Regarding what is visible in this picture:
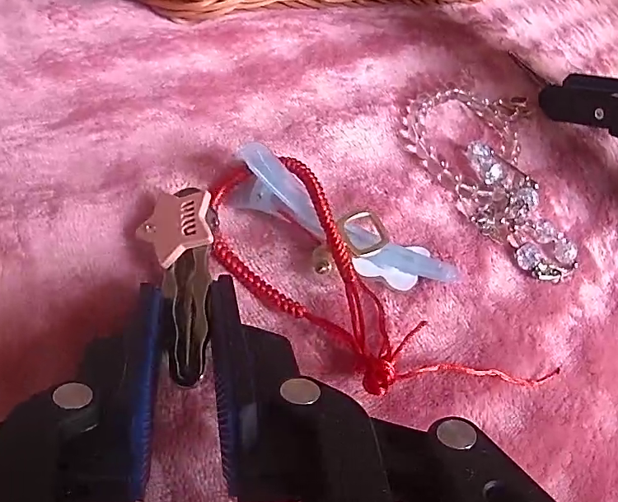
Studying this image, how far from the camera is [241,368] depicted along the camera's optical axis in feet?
0.292

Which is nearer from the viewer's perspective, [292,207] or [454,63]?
[292,207]

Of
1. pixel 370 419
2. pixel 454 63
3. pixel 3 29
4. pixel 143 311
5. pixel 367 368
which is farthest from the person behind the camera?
pixel 454 63

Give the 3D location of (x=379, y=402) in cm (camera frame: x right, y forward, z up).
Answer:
(2.0, 13.2, -4.1)

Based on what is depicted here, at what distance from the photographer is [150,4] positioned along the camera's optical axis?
191mm

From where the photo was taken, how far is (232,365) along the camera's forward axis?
0.293ft

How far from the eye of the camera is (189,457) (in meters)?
0.109

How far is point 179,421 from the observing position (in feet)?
0.371

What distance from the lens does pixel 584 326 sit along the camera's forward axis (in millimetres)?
170

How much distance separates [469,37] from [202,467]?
0.258 metres

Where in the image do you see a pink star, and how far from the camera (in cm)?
[178,232], 12.8 cm

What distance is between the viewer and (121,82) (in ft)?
0.548

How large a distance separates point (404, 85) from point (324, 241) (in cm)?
10.2

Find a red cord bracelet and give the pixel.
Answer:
(300, 282)

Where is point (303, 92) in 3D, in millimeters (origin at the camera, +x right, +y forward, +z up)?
(-1, 194, 62)

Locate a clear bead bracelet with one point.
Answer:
(432,117)

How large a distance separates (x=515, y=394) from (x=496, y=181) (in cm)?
8.7

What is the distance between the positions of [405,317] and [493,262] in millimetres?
46

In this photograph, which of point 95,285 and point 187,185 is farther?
point 187,185

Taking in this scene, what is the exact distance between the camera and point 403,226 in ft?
0.555
